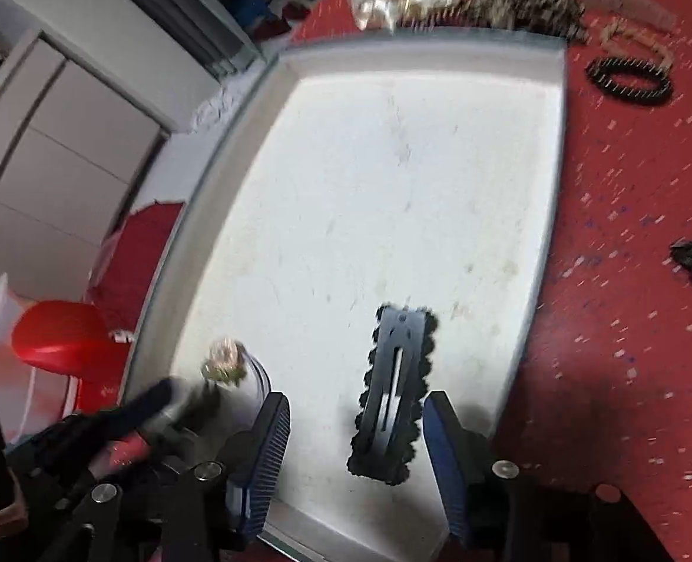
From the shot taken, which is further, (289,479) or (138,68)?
(138,68)

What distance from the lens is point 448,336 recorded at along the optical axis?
159 mm

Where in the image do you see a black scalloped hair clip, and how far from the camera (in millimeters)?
(393, 392), 157 millimeters

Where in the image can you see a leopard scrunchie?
[523, 0]

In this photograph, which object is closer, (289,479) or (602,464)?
(602,464)

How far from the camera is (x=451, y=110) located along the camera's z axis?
19.6 centimetres

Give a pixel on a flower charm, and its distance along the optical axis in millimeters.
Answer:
(228, 365), 200 millimeters

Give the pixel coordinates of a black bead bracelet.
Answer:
(629, 80)

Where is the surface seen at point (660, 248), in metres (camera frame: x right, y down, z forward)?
(0.156, -0.021, 0.129)

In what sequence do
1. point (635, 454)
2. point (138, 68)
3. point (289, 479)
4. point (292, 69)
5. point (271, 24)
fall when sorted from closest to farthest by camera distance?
1. point (635, 454)
2. point (289, 479)
3. point (292, 69)
4. point (138, 68)
5. point (271, 24)

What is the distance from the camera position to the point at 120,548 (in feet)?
0.159

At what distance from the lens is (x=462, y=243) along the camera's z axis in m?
0.169

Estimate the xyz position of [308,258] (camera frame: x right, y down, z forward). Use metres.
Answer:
(-0.021, -0.013, 0.203)

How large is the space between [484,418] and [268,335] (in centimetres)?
12.3

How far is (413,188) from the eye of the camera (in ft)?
0.621

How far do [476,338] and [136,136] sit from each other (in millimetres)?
1574

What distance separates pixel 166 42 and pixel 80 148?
0.531 meters

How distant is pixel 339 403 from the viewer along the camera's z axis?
0.170 meters

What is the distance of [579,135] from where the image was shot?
163mm

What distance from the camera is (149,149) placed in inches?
52.06

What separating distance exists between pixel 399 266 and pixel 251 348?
0.096m
